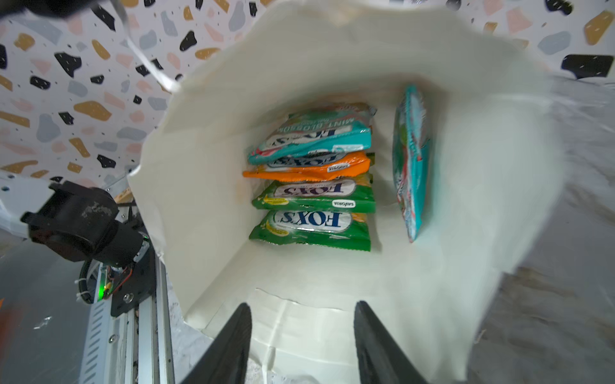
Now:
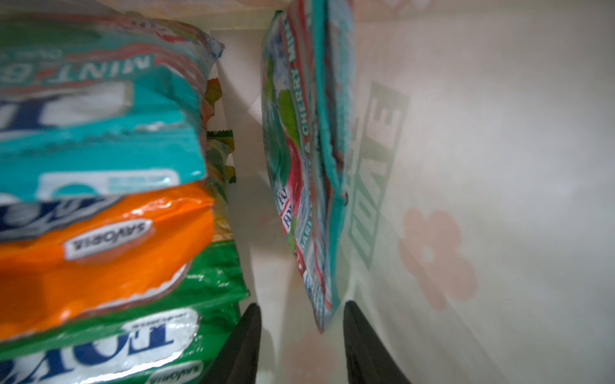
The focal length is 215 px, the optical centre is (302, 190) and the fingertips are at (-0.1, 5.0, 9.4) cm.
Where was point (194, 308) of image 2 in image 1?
[354, 201]
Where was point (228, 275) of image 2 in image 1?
[368, 195]
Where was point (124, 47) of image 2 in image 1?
[345, 115]
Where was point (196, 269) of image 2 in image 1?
[357, 191]
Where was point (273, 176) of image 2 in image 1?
[395, 171]
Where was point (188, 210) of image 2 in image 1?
[360, 162]
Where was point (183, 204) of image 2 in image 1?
[359, 159]
